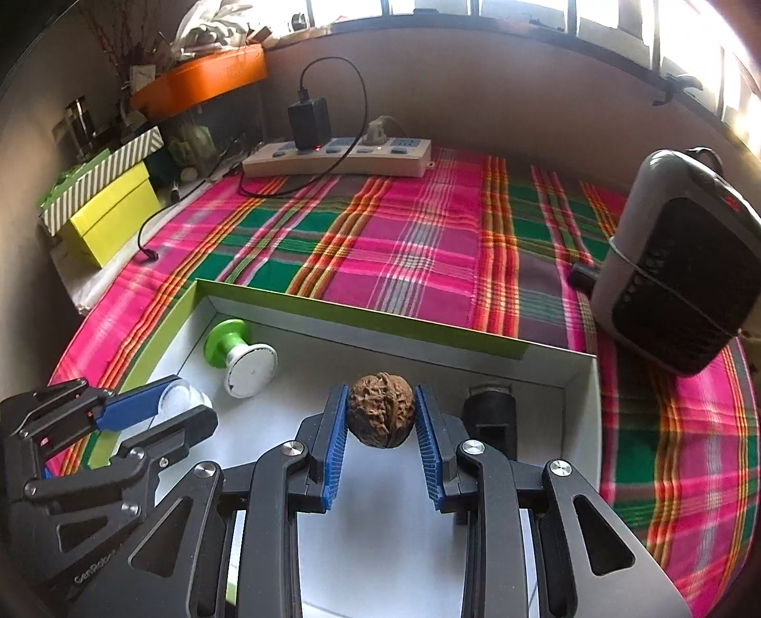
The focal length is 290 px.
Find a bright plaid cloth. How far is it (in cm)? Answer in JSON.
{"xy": [404, 247], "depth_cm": 22.3}
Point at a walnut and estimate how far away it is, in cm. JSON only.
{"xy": [380, 416], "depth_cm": 10.3}
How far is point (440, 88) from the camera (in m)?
0.33
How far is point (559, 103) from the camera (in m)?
0.27
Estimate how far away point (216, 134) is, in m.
0.38
